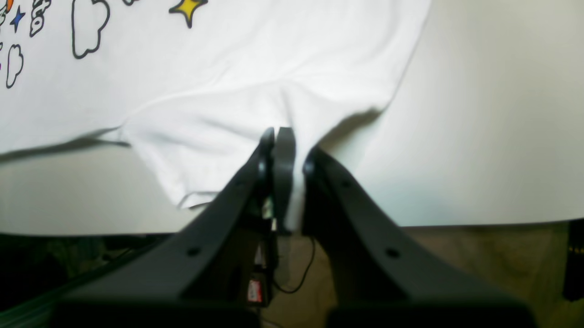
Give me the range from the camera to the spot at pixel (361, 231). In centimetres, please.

Depth: 6.5 cm.

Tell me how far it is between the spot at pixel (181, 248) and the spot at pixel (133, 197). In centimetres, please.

20.1 cm or so.

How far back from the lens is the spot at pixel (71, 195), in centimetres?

The spot at pixel (71, 195) sits about 23.7 cm away.

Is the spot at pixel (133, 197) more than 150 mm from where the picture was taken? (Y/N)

Y

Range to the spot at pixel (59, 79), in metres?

Somewhere near 0.212 m.

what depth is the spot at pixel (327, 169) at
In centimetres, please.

Around 9.1 cm.

